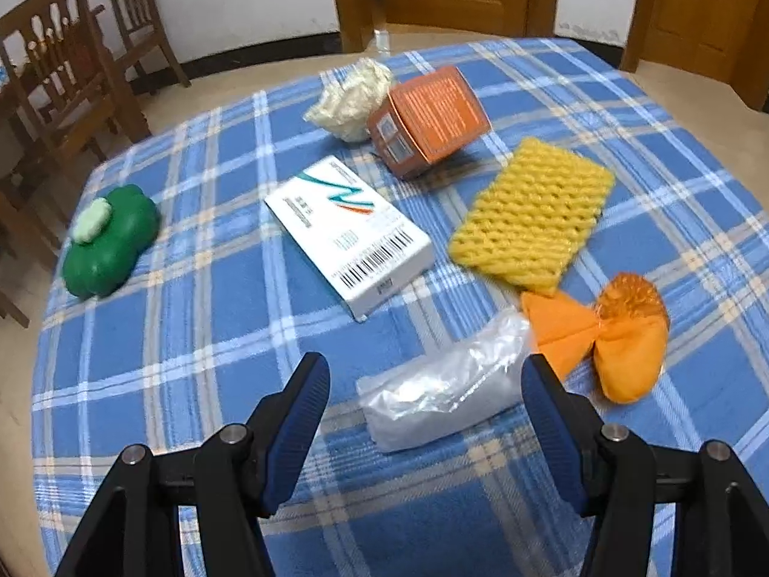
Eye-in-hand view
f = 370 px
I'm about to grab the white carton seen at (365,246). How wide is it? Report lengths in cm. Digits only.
4.7
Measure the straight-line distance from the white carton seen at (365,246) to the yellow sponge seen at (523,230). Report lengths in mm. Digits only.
76
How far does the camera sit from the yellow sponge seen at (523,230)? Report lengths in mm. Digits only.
176
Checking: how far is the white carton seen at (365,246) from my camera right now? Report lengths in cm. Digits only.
17.0
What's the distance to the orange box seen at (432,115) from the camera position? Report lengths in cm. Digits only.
18.4
